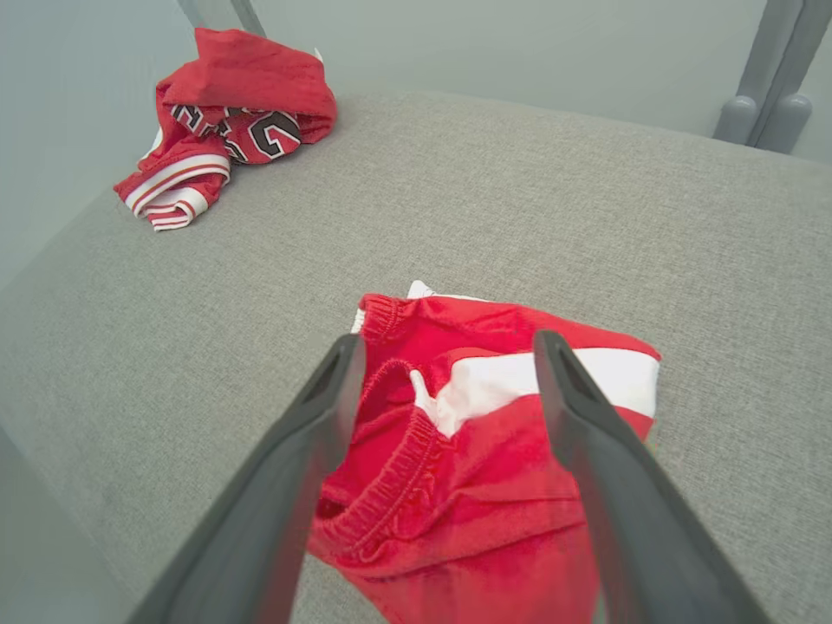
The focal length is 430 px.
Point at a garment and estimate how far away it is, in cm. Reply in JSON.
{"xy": [246, 105], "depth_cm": 35.2}
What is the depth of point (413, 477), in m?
0.174
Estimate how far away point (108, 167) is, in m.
0.787
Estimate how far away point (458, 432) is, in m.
0.187
